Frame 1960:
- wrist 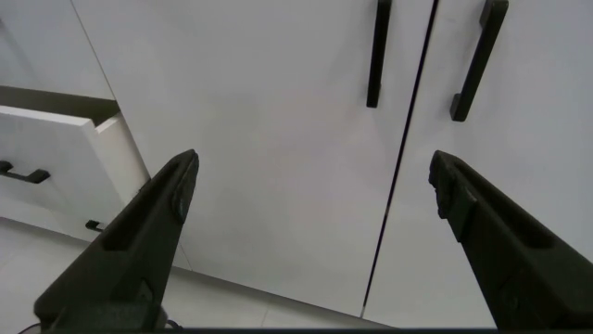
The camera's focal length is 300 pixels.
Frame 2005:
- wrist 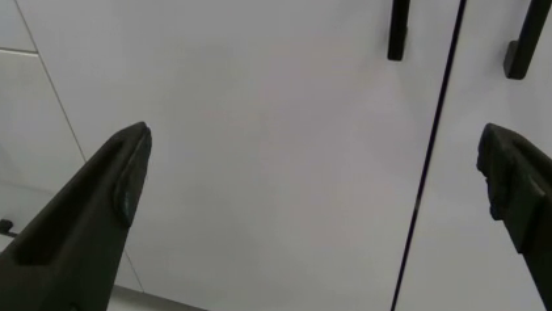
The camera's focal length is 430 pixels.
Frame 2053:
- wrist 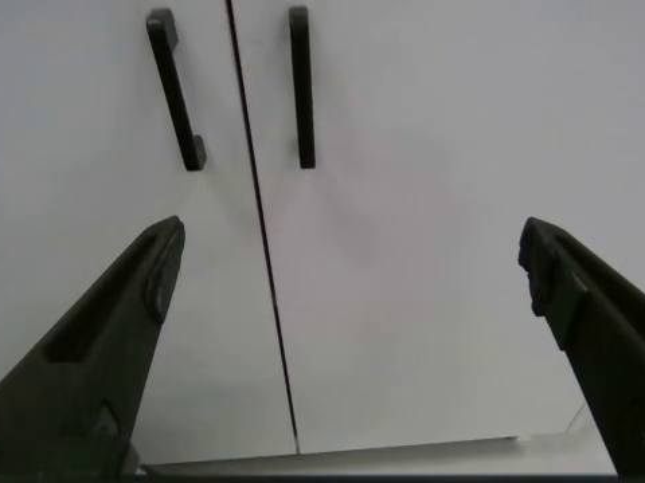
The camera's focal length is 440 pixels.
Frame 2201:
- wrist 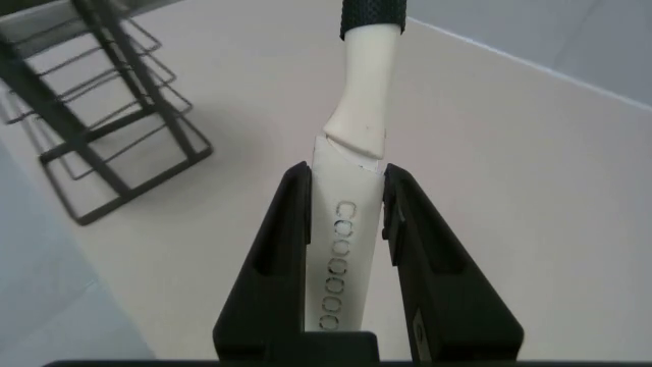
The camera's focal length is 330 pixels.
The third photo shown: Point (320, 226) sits thirty-six centimetres from the camera.
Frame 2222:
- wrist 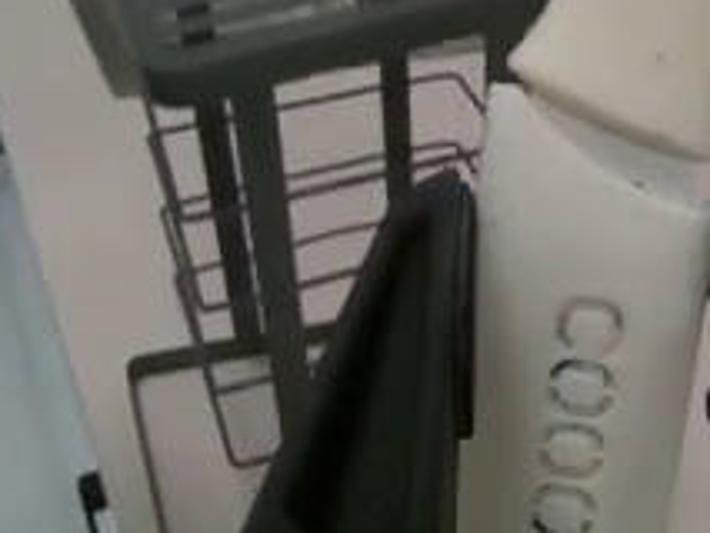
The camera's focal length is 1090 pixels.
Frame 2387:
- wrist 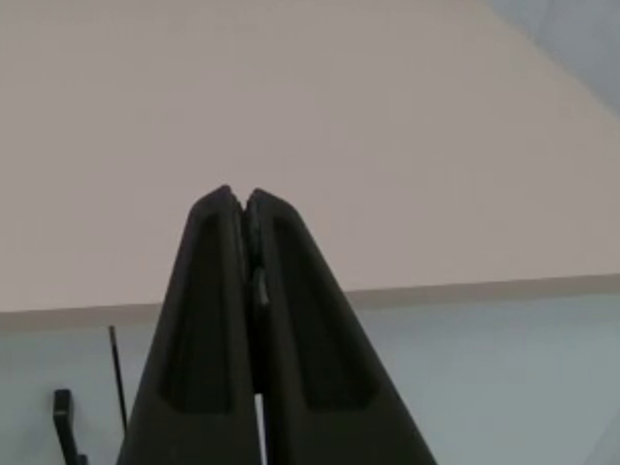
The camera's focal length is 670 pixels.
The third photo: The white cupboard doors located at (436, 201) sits thirty-five centimetres from the camera.
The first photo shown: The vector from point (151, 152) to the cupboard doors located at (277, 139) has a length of twenty-three centimetres.
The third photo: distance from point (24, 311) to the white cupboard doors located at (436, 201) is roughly thirty-nine centimetres
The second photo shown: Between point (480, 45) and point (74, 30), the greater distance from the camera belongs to point (74, 30).
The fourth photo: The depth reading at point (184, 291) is twenty-seven centimetres.
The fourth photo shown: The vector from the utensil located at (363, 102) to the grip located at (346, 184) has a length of three centimetres.
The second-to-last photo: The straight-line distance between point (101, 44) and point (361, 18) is forty-eight centimetres.
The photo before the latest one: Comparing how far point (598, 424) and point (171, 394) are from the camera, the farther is point (171, 394).
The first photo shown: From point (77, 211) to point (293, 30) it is sixty-four centimetres.
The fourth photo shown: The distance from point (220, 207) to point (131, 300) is eleven centimetres.
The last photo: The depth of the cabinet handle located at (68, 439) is forty-four centimetres.
